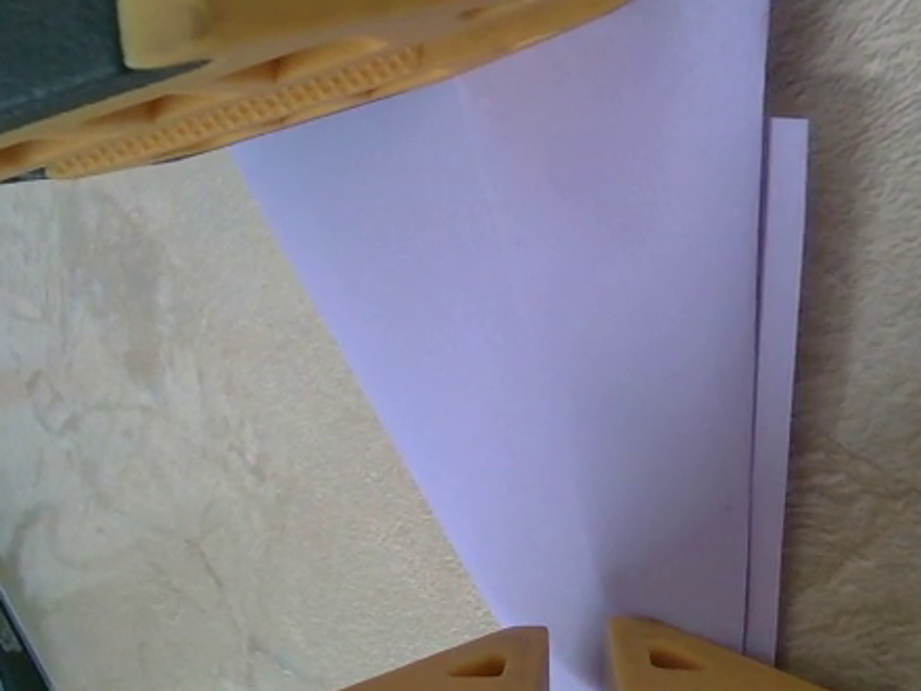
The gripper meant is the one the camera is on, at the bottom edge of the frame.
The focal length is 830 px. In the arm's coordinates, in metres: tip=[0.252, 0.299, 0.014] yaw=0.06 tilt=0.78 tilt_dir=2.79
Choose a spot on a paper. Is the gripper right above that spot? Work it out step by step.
Paper: at (523, 241)
Where the gripper would land: (605, 645)
Offset right in the image ≈ -0.010 m
Offset up in the image ≈ 0.047 m
Image right, in the arm's axes = (cos(yaw), sin(yaw)) = (cos(0.06), sin(0.06)) = (0.998, 0.060)
Image up, in the arm's axes = (-sin(yaw), cos(yaw)) = (-0.060, 0.998)
Move = offset right * image right + offset up * image up = -0.010 * (0.998, 0.060) + 0.047 * (-0.060, 0.998) = (-0.013, 0.046) m
Goal = tip + move = (0.252, 0.299) + (-0.013, 0.046) = (0.239, 0.345) m
Distance to move = sqrt((-0.013)^2 + 0.046^2) = 0.048 m
Lined up (within 0.02 m)? 0.048 >= 0.02, so no
